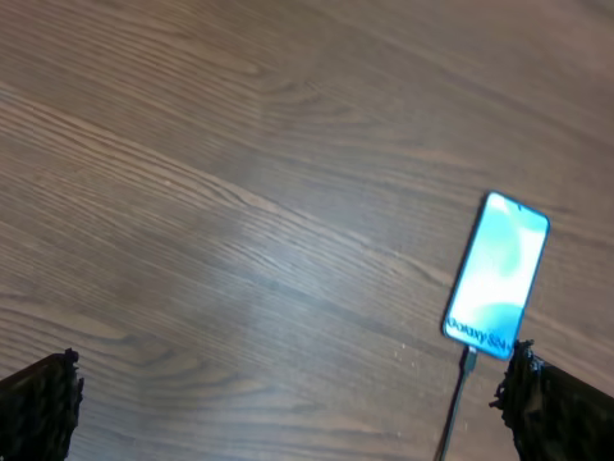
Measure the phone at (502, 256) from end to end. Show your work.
Real size ≈ 15.5 cm
Opposite edges: (474, 346), (519, 203)
Size in pixels = √((519 − 474)² + (346 − 203)²) = 150 px
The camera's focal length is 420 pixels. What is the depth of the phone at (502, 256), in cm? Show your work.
Depth = focal length × real size ÷ size in pixels = 420 × 15.5 ÷ 150 = 43.4 cm
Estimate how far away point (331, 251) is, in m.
0.402
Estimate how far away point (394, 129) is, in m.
0.431
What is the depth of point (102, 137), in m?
0.384
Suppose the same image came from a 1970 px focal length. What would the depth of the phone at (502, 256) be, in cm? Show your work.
Depth = focal length × real size ÷ size in pixels = 1970 × 15.5 ÷ 150 = 203.6 cm
